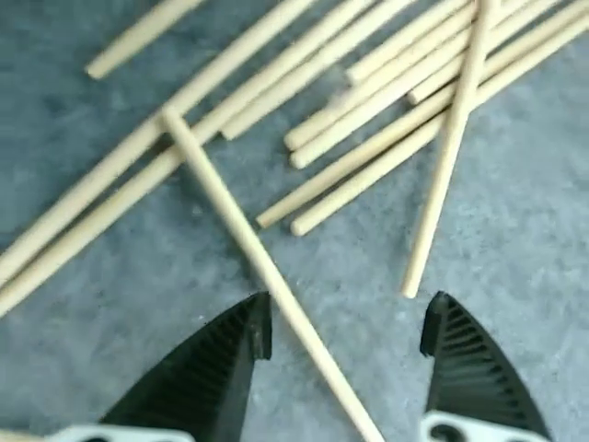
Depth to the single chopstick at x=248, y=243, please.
5.3 inches
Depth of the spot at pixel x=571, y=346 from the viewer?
7.1 inches
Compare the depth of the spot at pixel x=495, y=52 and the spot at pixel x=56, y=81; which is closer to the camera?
The spot at pixel x=56, y=81
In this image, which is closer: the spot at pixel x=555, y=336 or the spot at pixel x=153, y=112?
The spot at pixel x=153, y=112
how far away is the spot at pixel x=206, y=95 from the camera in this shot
5.2 inches
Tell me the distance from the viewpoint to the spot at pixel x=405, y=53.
5.9 inches
